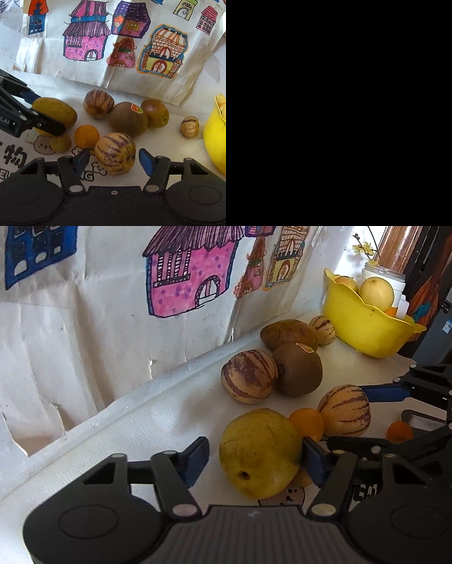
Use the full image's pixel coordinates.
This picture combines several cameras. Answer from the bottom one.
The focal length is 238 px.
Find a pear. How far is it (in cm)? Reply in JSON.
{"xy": [260, 452], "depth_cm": 12.2}
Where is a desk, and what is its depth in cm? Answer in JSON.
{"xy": [188, 406], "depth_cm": 19.4}
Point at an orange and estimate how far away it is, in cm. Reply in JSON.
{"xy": [307, 423], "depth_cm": 18.8}
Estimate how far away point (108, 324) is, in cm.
10.6
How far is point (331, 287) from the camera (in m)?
0.372
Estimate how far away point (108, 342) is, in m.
0.111
